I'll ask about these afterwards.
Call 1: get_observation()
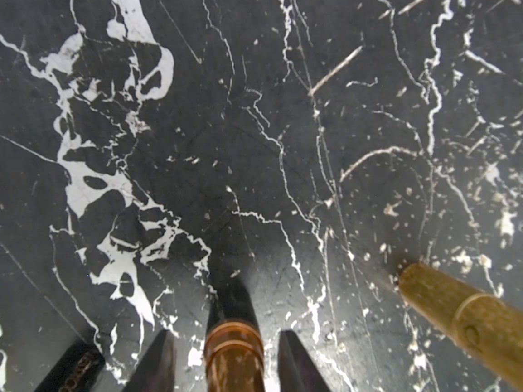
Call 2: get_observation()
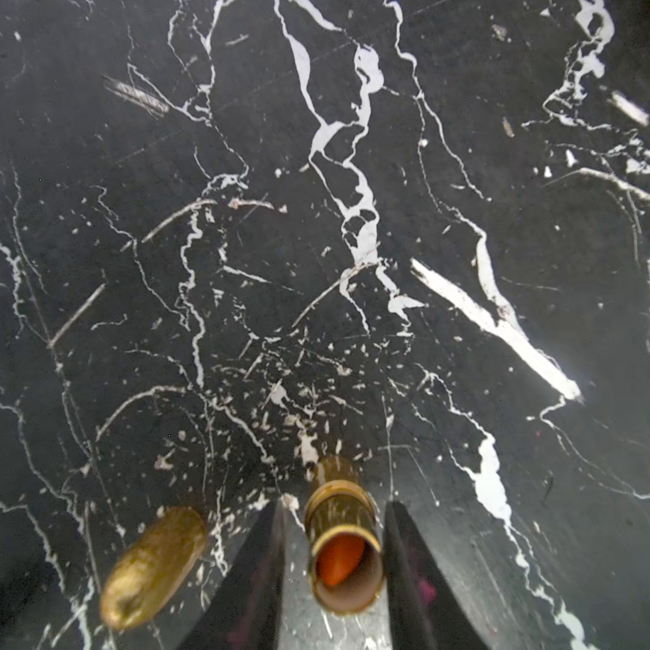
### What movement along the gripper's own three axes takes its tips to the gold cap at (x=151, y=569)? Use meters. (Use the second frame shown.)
0.051 to the left, then 0.014 down, then 0.003 back

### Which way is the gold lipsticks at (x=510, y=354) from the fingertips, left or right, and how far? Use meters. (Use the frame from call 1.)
0.075 to the right

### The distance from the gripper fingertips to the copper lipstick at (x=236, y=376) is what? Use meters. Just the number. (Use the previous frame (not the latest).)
0.015

